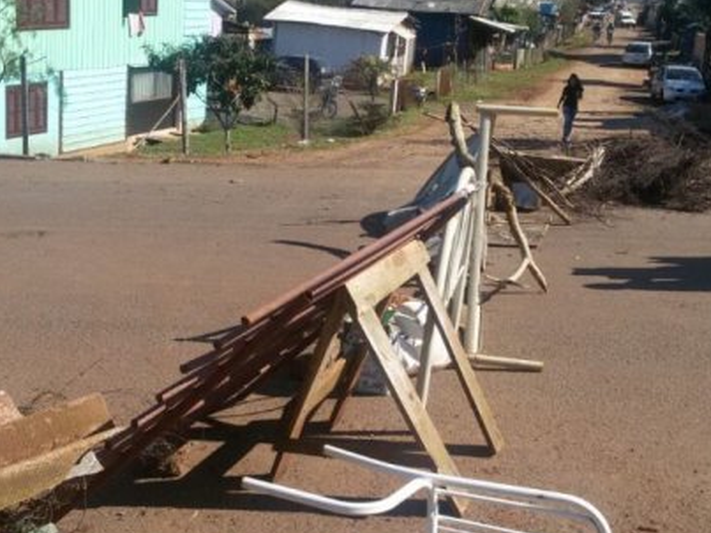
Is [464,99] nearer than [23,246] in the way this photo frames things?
No

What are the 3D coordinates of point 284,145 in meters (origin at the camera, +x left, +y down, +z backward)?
(1.49, -2.55, -23.75)

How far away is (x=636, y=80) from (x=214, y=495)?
156ft

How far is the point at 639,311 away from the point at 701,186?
15.2 feet

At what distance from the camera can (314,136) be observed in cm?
2577

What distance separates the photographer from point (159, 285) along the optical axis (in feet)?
28.9

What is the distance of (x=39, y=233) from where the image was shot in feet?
35.4

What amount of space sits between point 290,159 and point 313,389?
13982 mm

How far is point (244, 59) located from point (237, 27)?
881 inches

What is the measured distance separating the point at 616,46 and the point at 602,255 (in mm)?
72247

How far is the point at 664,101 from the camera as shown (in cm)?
3708

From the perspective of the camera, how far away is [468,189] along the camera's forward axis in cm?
601

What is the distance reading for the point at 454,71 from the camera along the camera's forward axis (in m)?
41.3

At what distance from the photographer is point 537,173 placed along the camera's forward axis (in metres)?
11.7

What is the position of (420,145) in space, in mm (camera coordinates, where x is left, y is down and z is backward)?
(-1356, -2510, -23386)

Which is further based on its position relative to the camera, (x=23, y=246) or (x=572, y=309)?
(x=23, y=246)

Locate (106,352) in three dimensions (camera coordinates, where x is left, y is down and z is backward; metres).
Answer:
(1.58, 0.54, -7.15)

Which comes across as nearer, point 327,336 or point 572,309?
point 327,336

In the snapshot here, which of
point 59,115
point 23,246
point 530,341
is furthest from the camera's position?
point 59,115

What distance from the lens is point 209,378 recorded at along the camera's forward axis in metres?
4.67

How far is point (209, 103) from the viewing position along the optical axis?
27623 mm

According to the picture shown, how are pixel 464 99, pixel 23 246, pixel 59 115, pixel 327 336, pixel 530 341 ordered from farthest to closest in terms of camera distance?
pixel 464 99 → pixel 59 115 → pixel 23 246 → pixel 530 341 → pixel 327 336

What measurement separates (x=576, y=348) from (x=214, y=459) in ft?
9.03
